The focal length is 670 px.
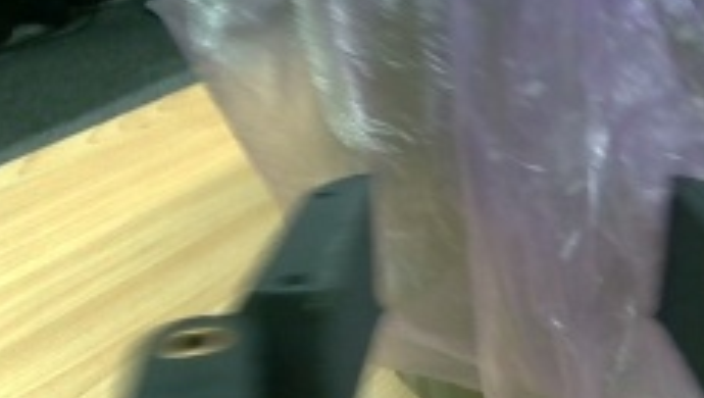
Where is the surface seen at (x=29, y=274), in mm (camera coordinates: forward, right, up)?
(352, -154, -37)

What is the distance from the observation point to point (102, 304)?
1.081ft

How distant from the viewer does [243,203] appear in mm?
378

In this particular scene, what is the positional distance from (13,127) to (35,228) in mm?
1494

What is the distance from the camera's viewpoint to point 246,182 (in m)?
0.393

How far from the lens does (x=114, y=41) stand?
6.684ft

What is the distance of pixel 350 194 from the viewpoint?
3.94 inches

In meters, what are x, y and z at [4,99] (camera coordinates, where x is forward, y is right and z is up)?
(1.829, -0.848, 0.245)

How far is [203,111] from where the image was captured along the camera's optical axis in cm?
46.0

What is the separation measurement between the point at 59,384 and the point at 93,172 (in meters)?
0.151

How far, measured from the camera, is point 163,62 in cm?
192.4

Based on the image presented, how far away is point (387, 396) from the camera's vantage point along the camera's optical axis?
0.269 meters

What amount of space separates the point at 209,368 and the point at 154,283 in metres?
0.282

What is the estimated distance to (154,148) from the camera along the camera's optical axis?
1.409 ft

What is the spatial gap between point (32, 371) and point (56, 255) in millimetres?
74

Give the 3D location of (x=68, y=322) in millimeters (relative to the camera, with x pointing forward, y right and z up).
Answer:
(323, -125, -56)
